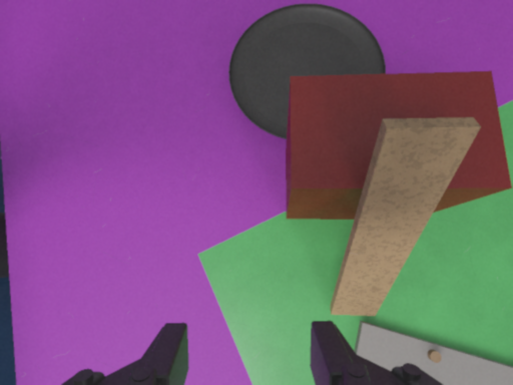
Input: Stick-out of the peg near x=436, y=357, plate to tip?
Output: 0.7 cm
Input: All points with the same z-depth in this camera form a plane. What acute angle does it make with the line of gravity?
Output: 77 deg
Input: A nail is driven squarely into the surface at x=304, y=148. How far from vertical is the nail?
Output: 0 deg
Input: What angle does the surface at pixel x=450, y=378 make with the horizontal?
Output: 0 deg
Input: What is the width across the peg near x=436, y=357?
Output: 1.0 cm
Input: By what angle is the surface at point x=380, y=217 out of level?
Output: 58 deg
